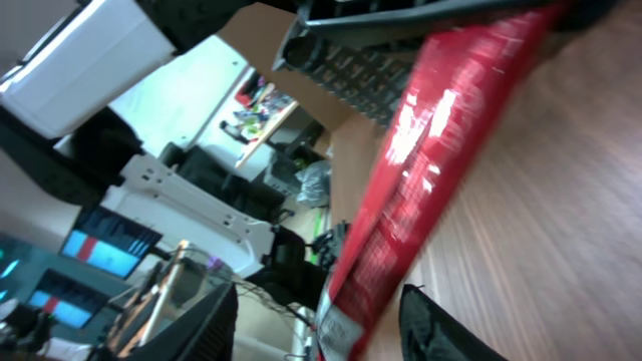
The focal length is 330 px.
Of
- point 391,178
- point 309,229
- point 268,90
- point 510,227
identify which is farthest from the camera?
point 309,229

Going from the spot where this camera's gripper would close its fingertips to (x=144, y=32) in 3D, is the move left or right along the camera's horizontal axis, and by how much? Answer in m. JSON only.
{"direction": "left", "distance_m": 0.111}

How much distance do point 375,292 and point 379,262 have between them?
1.0cm

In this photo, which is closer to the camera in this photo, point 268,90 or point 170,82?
point 268,90

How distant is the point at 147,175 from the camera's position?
14.18 inches

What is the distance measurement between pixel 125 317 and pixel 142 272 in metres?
0.278

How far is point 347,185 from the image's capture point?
706 mm

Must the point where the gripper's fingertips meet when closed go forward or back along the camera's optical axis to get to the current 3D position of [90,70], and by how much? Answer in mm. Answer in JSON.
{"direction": "forward", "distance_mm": 139}

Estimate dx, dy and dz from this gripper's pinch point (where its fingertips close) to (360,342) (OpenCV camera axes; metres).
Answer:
(0.014, 0.018, 0.010)

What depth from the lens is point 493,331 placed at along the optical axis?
315 mm

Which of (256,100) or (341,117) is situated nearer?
(341,117)

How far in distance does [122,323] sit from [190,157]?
1270 mm

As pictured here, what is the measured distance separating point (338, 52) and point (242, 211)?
8.144 ft

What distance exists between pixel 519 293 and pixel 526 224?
0.075 meters

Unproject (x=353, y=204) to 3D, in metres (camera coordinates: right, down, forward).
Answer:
(0.071, 0.048, 0.646)

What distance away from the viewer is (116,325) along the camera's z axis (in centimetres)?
209.7

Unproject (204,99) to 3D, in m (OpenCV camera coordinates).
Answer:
(-0.878, -0.616, 2.504)

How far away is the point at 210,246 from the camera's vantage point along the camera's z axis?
15.32 inches

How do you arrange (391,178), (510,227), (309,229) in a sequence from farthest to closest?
1. (309,229)
2. (510,227)
3. (391,178)

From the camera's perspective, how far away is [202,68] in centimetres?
238.3

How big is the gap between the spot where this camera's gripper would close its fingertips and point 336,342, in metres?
0.025

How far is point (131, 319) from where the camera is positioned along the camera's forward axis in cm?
178.8

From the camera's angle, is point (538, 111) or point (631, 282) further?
point (538, 111)

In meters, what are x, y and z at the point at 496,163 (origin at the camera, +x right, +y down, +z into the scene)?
(0.231, -0.020, 0.420)

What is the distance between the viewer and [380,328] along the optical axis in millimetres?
423

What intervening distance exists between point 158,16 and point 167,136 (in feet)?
8.883

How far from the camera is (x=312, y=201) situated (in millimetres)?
2377
